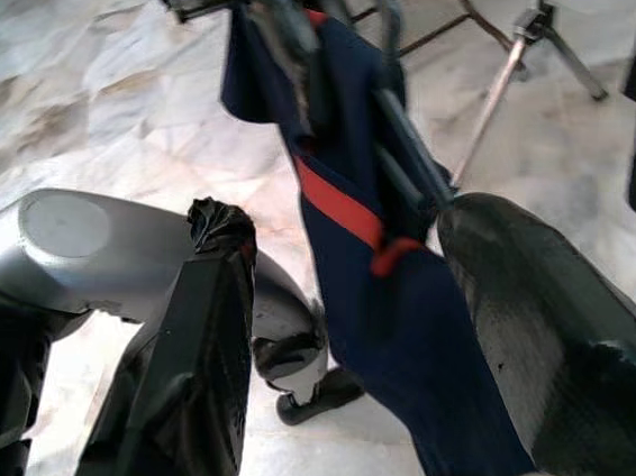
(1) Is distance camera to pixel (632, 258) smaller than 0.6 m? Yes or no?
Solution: No
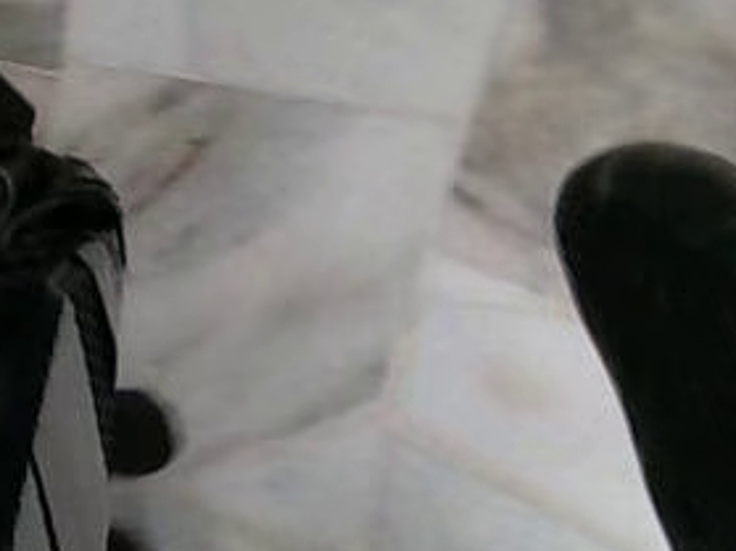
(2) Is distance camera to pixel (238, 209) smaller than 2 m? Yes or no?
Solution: Yes
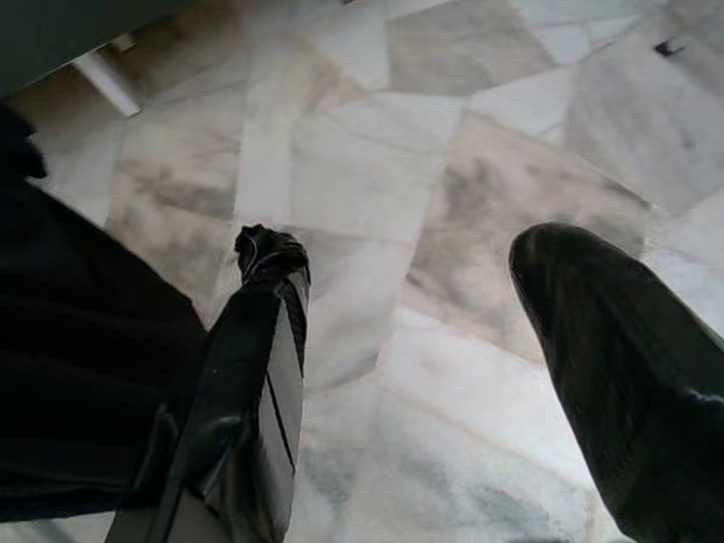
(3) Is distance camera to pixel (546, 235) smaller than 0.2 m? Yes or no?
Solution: Yes
